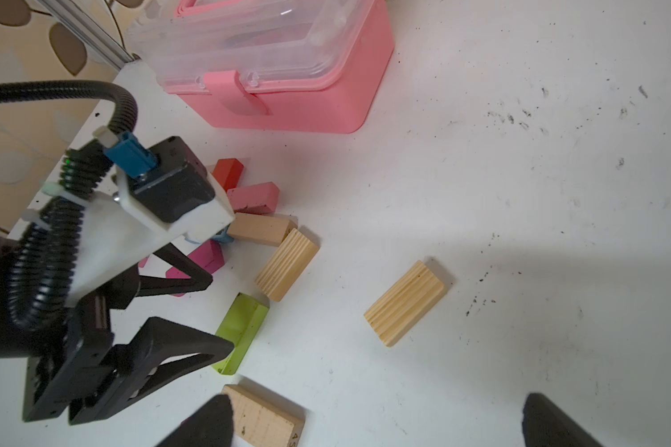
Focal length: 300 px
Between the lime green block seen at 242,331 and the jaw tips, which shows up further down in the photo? the jaw tips
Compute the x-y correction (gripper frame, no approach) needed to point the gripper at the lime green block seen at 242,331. left by 117 millimetres, down by 94 millimetres
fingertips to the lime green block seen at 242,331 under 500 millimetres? yes
